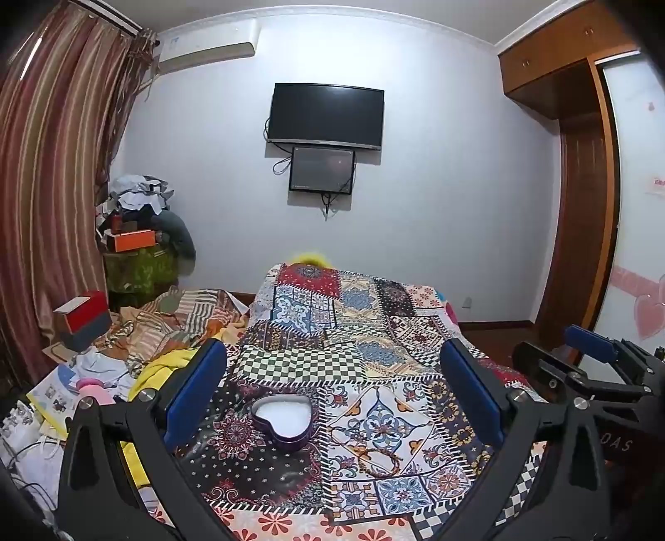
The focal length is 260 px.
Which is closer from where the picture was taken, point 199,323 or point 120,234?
point 199,323

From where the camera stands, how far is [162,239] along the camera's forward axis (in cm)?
139.0

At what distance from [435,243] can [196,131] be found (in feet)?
6.265

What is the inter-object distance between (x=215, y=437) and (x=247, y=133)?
1.713 metres

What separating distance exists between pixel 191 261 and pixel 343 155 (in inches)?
51.62

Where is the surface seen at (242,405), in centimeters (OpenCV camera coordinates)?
(-15.7, 23.5, 37.3)

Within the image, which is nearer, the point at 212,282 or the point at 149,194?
the point at 149,194

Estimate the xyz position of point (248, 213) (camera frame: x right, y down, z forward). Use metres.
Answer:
(-0.571, -0.370, 1.631)

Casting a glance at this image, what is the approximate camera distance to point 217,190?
1578 millimetres

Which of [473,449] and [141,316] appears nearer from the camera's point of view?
[473,449]

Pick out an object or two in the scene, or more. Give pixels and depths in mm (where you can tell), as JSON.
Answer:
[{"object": "patchwork bedspread", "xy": [374, 333]}, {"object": "thin bracelet", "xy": [380, 457]}, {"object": "open heart-shaped box", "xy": [284, 418], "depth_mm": 341}]

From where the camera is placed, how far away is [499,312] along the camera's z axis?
74.72 inches

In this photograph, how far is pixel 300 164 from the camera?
4.902 ft

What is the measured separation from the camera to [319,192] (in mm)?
1569

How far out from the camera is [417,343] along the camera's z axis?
753mm

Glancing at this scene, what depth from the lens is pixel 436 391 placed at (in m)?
0.429

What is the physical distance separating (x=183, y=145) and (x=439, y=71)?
1982mm

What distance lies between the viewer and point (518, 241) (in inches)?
67.73
